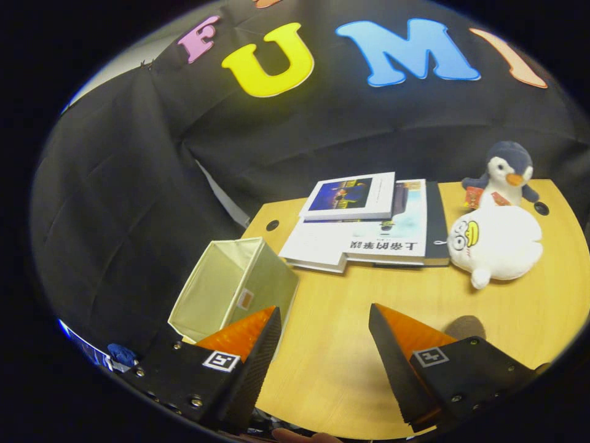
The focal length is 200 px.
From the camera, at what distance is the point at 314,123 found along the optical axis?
1.968ft

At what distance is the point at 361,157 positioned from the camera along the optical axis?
627 mm

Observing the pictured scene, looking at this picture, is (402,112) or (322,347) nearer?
(322,347)

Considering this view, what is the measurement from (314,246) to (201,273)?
0.966 feet

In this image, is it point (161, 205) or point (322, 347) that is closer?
point (322, 347)

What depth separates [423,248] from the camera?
304 millimetres

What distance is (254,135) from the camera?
71.9 centimetres

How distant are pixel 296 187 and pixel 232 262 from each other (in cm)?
45.9

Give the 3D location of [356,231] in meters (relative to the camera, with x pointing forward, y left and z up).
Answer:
(0.420, -0.133, -0.025)

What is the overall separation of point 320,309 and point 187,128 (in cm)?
104.5

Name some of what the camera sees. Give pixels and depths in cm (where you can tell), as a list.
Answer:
- white plush toy [496,243]: 19.6 cm
- smaller book [350,196]: 48.4 cm
- wooden desk [354,368]: 25.6 cm
- black cloth wall [319,129]: 60.9 cm
- storage box [232,289]

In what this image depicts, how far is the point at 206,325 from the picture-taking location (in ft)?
1.382

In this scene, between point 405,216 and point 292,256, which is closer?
point 405,216

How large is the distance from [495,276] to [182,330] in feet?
2.109

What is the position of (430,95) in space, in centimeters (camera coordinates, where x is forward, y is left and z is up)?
(35.1, -34.7, 41.2)

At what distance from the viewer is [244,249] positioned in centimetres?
44.8

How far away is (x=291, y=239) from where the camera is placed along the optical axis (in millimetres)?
511

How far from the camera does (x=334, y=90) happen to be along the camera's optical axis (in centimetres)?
48.0
